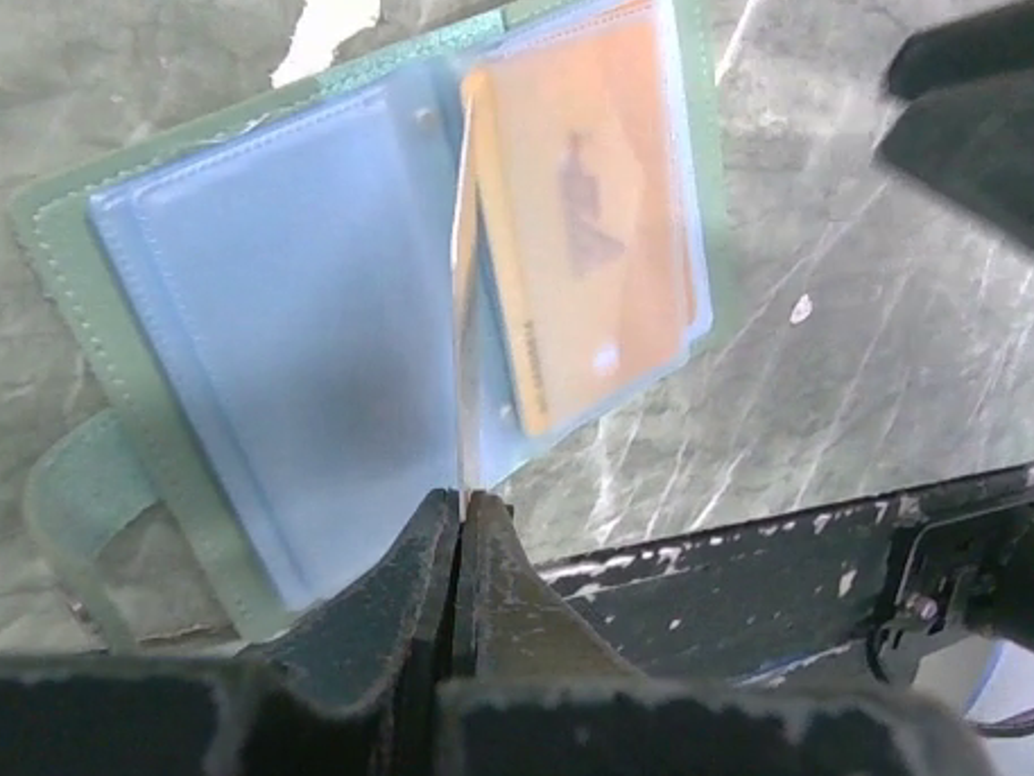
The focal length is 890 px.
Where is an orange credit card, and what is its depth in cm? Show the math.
Position in the image: (569, 114)
Edges: (556, 40), (612, 395)
Size in the image = √((612 - 556)² + (395 - 40)²) = 359 px
Physical size ≈ 8.6 cm
Distance from the camera = focal length · physical size / size in the image = 890 · 8.6 / 359 = 21.3 cm
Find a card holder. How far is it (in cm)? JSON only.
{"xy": [277, 256], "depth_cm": 16.7}
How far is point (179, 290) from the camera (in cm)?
16.2
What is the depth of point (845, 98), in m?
0.263
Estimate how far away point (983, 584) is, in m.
0.397
